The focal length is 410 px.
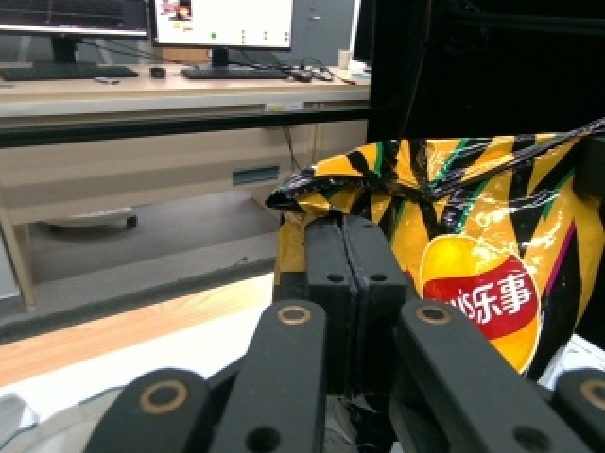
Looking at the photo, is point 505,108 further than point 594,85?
Yes

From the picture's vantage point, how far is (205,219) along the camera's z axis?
6.964 ft

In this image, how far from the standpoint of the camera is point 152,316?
0.581 metres

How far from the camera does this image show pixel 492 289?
0.546ft

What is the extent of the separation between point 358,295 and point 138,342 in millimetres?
524

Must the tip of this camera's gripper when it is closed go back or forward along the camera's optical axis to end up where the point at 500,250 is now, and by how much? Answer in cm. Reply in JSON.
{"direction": "forward", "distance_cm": 5.8}

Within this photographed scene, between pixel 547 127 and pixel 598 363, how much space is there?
3.258ft

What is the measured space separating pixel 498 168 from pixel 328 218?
83mm

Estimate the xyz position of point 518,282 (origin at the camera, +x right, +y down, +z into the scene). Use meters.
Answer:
(0.088, 0.023, 0.168)

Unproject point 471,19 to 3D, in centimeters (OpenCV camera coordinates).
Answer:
(56.0, -68.6, 136.0)

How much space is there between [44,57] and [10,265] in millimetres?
983

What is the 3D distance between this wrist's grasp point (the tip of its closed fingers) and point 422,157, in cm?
8.5

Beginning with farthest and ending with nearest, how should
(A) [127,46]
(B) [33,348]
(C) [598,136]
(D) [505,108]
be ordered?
(A) [127,46]
(D) [505,108]
(B) [33,348]
(C) [598,136]

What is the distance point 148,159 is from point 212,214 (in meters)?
0.745

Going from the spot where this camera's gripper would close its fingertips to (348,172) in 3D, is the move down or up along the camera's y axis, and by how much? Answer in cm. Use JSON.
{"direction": "up", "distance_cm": 2.9}

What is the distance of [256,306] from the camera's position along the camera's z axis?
61.4 centimetres

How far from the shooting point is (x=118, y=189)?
1457 mm

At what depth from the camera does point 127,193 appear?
4.850ft

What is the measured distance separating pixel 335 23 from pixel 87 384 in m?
5.438

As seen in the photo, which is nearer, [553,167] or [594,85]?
[553,167]

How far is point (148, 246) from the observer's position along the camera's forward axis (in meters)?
1.859

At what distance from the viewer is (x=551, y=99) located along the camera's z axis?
1.279 m

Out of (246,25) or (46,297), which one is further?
(246,25)

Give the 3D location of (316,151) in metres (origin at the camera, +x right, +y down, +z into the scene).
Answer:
(0.062, -0.333, 1.835)

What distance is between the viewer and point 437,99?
1.543 m

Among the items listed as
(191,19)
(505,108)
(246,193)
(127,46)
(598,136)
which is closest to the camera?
(598,136)

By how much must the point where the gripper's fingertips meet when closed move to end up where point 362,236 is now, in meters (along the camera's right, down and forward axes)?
(0.009, -0.005, 0.003)
